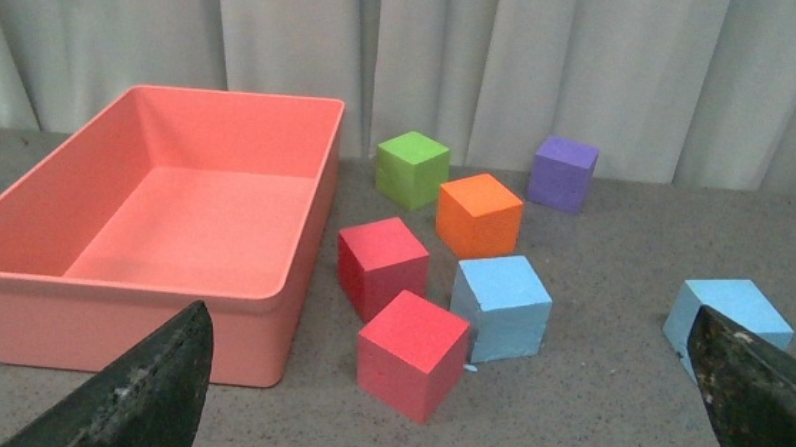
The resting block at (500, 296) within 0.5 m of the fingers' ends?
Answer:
yes
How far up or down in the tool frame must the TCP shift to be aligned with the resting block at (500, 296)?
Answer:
down: 0.203 m
